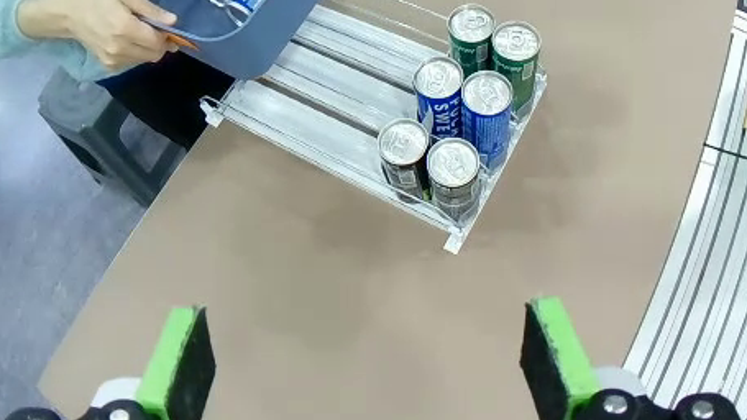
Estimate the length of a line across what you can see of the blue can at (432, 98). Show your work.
True span ~ 4.3 cm
Edges: (417, 98), (460, 98)
Apparent span = 460 - 417 = 43 px
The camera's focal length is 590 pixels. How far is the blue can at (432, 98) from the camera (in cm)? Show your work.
Depth = focal length * true span / apparent span = 590 * 4.3 / 43 = 59.0 cm
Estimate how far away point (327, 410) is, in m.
0.589
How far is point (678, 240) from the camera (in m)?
0.735
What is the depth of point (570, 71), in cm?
73.6
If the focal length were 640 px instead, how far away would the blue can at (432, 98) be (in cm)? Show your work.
Depth = focal length * true span / apparent span = 640 * 4.3 / 43 = 64.0 cm
